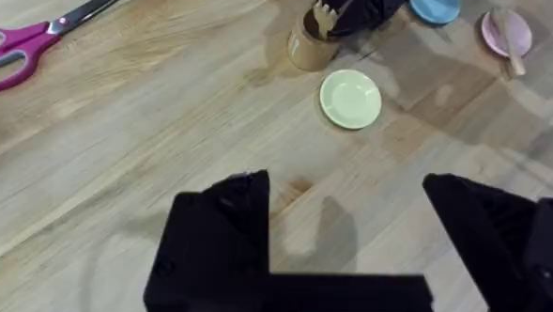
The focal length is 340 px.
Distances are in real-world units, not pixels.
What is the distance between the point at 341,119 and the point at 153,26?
0.256 metres

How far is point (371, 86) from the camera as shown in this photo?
1.435ft

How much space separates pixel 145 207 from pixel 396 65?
0.363 metres

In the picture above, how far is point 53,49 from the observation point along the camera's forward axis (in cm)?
38.7

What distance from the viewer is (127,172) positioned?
368 mm

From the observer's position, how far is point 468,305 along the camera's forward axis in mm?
398

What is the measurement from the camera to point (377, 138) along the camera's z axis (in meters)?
0.432

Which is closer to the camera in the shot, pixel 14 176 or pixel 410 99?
pixel 14 176

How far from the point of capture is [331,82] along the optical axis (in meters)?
0.431

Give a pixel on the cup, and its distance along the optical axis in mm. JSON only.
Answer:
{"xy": [308, 49], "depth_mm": 410}

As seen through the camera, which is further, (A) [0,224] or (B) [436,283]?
(B) [436,283]

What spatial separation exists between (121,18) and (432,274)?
0.478m

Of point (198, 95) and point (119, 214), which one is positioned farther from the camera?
point (198, 95)

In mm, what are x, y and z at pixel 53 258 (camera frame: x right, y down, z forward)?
(-221, 102, 335)

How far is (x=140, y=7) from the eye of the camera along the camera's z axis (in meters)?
0.420

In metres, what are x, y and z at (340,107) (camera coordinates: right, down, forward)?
(0.080, -0.060, 0.429)

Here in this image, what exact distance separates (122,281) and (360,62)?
38.2 centimetres

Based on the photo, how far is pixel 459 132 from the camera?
0.454 meters
